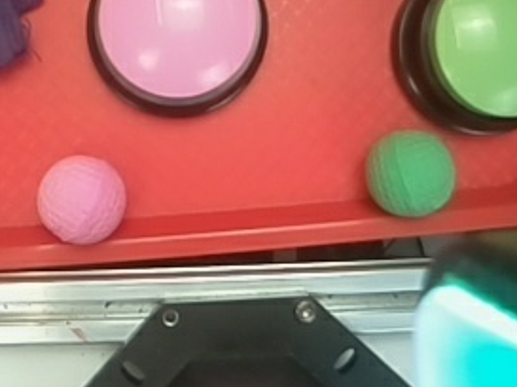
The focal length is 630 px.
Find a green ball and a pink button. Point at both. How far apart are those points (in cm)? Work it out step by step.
Green ball: at (410, 173), depth: about 28.6 cm
Pink button: at (175, 19), depth: about 28.3 cm
Gap in the image plane: about 12.8 cm
Depth gap = 28.6 - 28.3 = 0.3 cm
Total distance = sqrt(gap in the image plane^2 + depth gap^2) = sqrt(12.8^2 + 0.3^2) = 12.8 cm
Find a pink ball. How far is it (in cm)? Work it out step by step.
Pixel: (82, 202)
Edges: (36, 201), (125, 201)
Size in pixels = 125 - 36 = 89 px
True size: about 4.1 cm
Depth = focal length * true size / size in pixels = 630 * 4.1 / 89 = 29.0 cm
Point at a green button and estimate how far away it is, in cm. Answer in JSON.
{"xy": [499, 42], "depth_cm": 28.1}
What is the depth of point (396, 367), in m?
0.297
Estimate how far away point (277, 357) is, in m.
0.272
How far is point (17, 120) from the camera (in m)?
0.311
